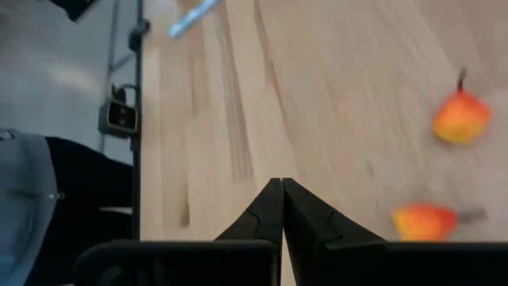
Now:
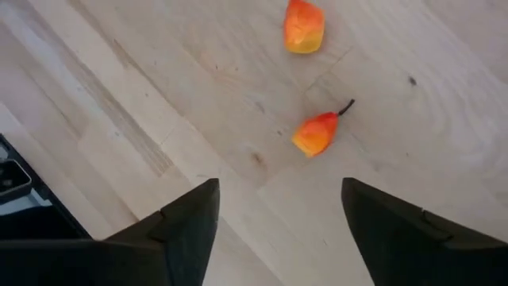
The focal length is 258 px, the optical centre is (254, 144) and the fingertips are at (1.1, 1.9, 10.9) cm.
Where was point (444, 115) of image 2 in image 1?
out of view
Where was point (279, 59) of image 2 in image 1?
[414, 136]
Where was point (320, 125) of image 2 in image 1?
[434, 216]
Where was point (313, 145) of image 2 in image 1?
[419, 229]
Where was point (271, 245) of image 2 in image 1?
out of view
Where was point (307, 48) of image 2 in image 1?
[455, 137]
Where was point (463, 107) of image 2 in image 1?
out of view
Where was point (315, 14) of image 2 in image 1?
[483, 110]
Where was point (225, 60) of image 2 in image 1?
[358, 114]
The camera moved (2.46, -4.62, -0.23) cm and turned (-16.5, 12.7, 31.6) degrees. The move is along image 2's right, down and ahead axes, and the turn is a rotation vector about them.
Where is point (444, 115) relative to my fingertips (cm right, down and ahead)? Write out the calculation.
Match in image 1: out of view, so can't triangulate
Estimated depth ≈ 17.0 cm
Right of the camera ≈ 12.7 cm
Down from the camera ≈ -1.9 cm
From the fingertips = (right, down, depth) - fingertips = (12.7, -1.9, 17.0) - (1.1, 1.9, 10.9) = (11.6, -3.8, 6.1) cm
Between the fingers? no
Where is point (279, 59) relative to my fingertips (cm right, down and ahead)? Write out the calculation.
Match in image 1: (414, 136)
Lens distortion: small
Without the rotation = (414, 136) rotated by (16.5, -12.7, -31.6) degrees = (310, -2)
Parallax in y = -2 - 59 = -61 px
Pixels from centre = -2 - 144 = -146 px
Depth = (focal length * move down - pixels from centre * move ahead) / parallax = (258 * (-4.62) - (-146) * (-0.23)) / (-61) = (-1191.96 - 33.58) / (-61) = -1225.54 / (-61) = 20.1 cm
Right of the camera = (x - centre x) * depth / focal length = (279 - 254) * 20.1 / 258 = 1.9 cm
Down from the camera = (y - centre y) * depth / focal length = (59 - 144) * 20.1 / 258 = -6.6 cm
From the fingertips = (right, down, depth) - fingertips = (1.9, -6.6, 20.1) - (1.1, 1.9, 10.9) = (0.8, -8.5, 9.2) cm
Between the fingers? no
